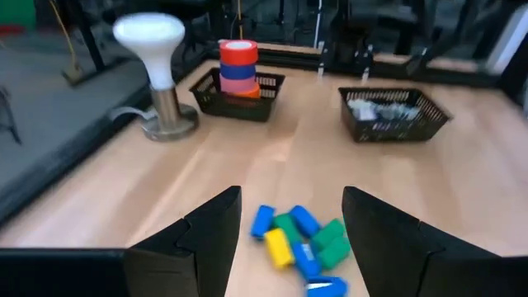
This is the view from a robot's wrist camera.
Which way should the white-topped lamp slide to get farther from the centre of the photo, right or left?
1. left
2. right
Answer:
1. left
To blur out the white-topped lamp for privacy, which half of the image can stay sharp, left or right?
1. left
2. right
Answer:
2. right
